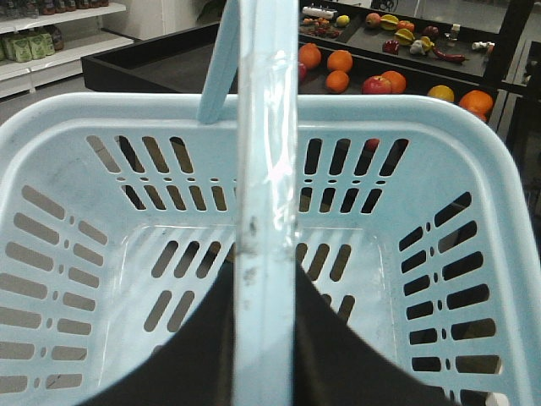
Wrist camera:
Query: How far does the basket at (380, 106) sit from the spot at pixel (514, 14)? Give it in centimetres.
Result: ~135.0 cm
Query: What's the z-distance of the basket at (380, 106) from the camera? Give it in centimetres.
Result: 22.4 cm from the camera.
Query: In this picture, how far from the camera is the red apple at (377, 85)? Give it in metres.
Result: Maybe 1.321 m.
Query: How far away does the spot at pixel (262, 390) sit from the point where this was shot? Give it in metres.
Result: It's roughly 0.081 m from the lens.
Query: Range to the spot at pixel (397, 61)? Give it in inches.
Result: I'd estimate 63.2 in.
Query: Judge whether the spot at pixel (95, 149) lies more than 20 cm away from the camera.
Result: yep
